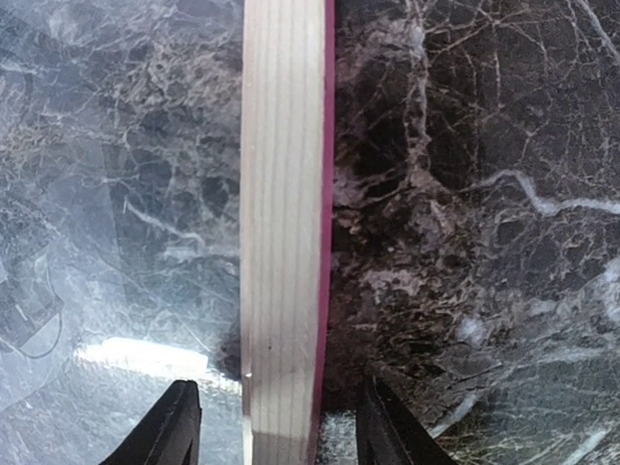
What's the spacing between the jaw tips and the board at (289, 5)? In millimetres, please.
Something like 92 millimeters.
